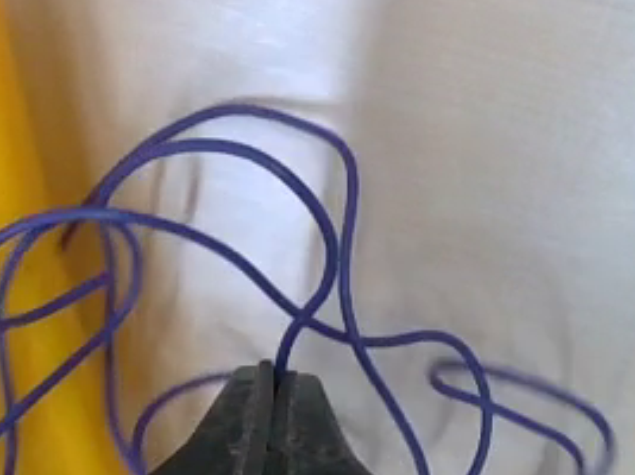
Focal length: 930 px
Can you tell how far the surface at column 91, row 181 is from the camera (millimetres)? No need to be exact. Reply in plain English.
The distance from the camera to the surface at column 91, row 181 is 173 mm.
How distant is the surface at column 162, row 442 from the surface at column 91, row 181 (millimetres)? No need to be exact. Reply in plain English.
The surface at column 162, row 442 lies at a distance from the surface at column 91, row 181 of about 57 mm.
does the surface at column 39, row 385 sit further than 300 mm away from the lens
no
